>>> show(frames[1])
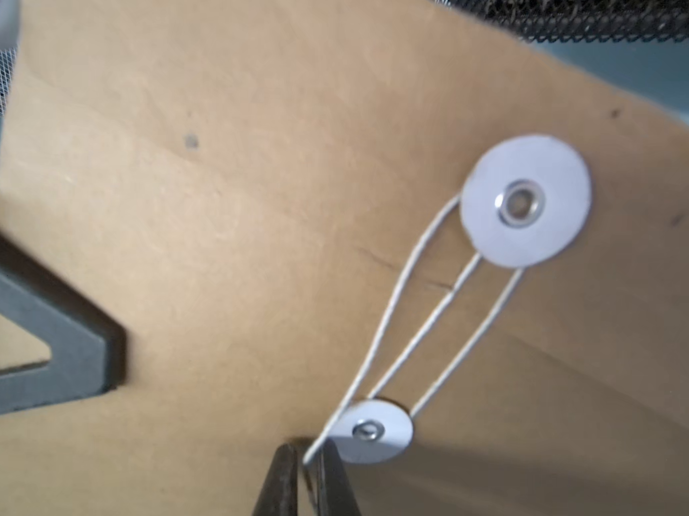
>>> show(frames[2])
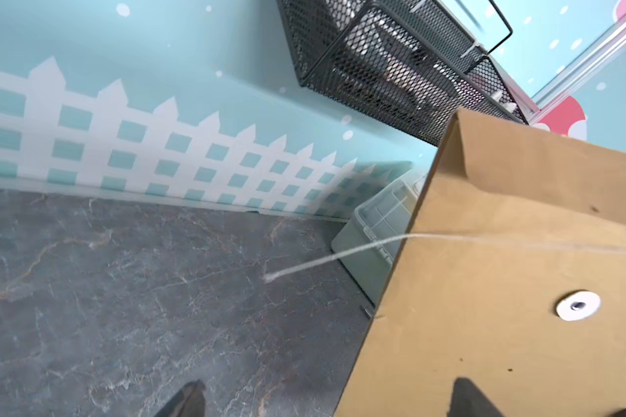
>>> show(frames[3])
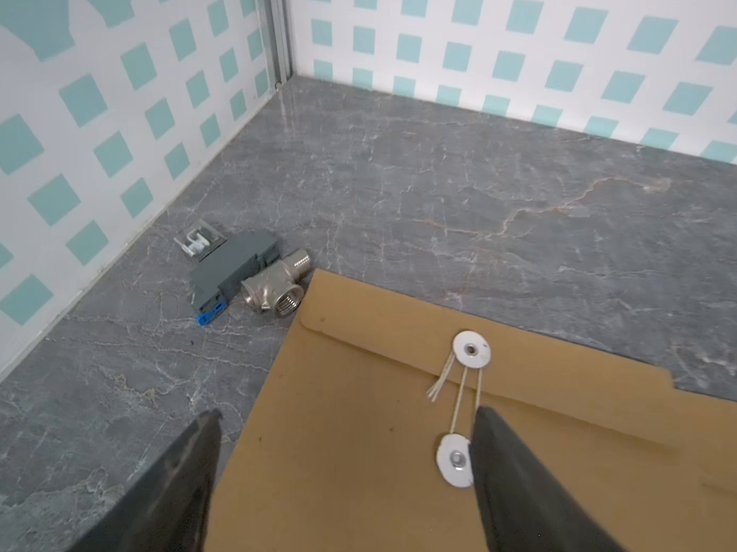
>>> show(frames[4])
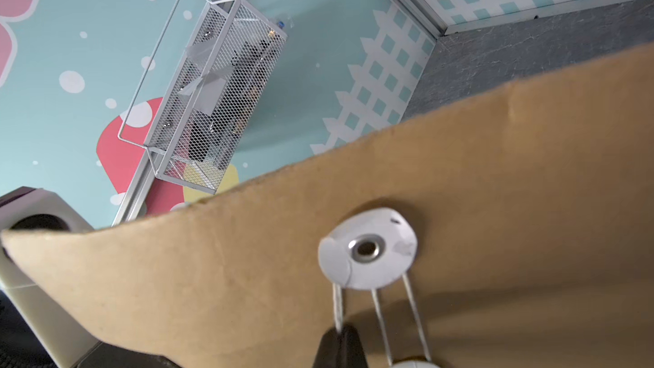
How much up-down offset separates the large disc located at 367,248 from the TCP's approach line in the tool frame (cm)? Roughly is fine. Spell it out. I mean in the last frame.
four centimetres up
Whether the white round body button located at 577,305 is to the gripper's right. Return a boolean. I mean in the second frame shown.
true
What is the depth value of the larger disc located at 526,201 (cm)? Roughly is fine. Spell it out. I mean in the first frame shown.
seven centimetres
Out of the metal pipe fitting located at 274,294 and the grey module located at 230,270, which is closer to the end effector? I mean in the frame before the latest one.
the metal pipe fitting
